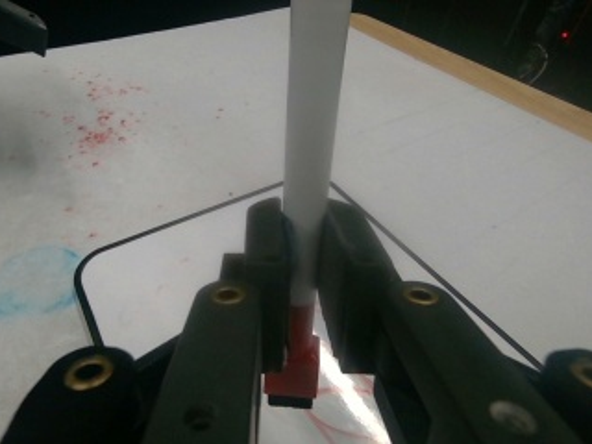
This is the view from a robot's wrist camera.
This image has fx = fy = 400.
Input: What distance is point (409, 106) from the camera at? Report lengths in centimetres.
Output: Estimated at 35.3 centimetres.
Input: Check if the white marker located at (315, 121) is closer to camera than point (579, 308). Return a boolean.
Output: true
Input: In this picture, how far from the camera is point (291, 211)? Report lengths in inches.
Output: Around 3.7 inches.
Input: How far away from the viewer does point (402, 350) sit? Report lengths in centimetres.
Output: About 6.6 centimetres from the camera.
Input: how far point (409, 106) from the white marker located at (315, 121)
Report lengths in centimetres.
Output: Roughly 29.6 centimetres.
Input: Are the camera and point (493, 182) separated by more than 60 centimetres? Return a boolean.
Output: false
